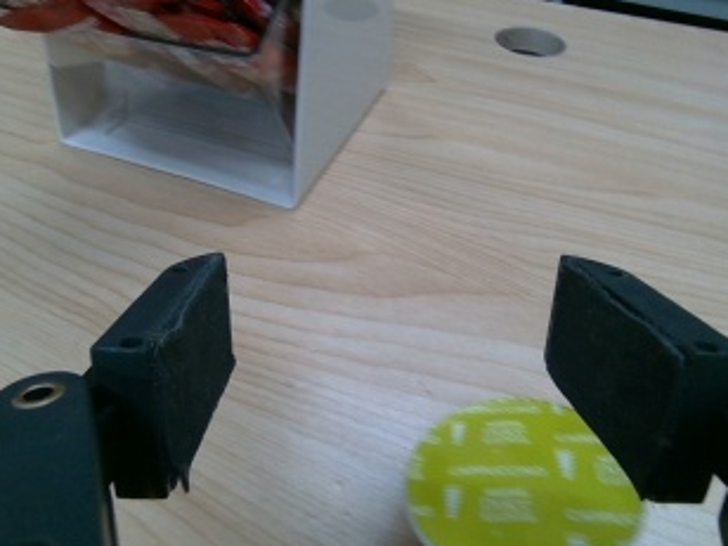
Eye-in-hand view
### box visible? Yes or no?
Yes

